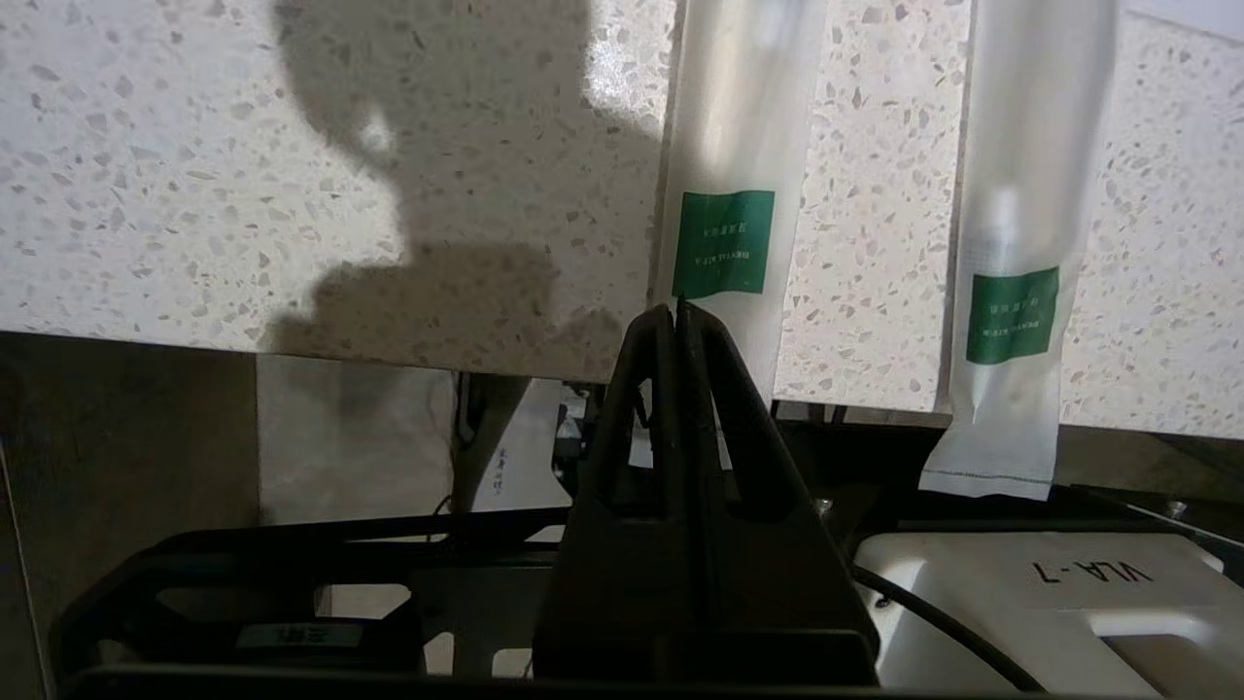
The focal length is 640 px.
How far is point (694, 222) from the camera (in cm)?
16.4
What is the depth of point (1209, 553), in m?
0.324
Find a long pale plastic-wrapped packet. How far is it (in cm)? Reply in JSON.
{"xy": [1043, 42], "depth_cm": 16.4}
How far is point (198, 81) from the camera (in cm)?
14.3
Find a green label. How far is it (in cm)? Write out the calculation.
Position in the image: (723, 227)
Endpoints: (718, 292), (728, 193)
Span in pixels = √((728 - 718)² + (292 - 193)²) = 100 px
Actual span ≈ 2.7 cm
Distance = focal length · actual span / span in pixels = 640 · 2.7 / 100 = 17.3 cm
